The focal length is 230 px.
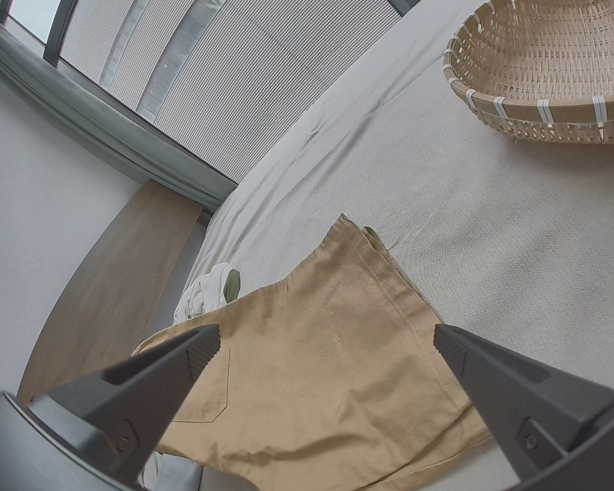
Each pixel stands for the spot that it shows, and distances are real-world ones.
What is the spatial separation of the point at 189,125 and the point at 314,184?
44.50 inches

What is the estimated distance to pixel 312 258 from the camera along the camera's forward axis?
1.089 feet

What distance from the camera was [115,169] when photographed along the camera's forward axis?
118.0cm

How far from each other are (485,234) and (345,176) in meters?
0.26

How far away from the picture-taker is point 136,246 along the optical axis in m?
1.03

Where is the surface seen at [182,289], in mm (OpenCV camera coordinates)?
(-628, 234, 1123)

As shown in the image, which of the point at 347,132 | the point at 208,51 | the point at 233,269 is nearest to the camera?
the point at 347,132

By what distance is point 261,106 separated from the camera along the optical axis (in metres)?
1.08

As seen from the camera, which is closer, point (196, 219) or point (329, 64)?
point (329, 64)

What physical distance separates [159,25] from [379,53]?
3.630ft

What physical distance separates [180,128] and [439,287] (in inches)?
58.32

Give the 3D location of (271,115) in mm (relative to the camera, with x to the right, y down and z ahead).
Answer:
(-197, -672, 1111)

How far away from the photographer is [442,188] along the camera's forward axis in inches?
8.31

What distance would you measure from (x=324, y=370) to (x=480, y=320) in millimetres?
146

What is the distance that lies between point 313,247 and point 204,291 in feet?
1.21

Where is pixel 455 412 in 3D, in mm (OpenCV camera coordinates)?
(92, 112, 120)

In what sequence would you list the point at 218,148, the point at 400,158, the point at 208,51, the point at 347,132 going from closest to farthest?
1. the point at 400,158
2. the point at 347,132
3. the point at 208,51
4. the point at 218,148

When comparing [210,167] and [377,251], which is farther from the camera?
[210,167]

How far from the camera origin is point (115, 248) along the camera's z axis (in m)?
0.95

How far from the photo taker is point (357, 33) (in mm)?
814

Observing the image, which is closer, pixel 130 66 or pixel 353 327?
pixel 353 327

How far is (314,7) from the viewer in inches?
29.32

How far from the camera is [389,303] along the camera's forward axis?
20.8 centimetres
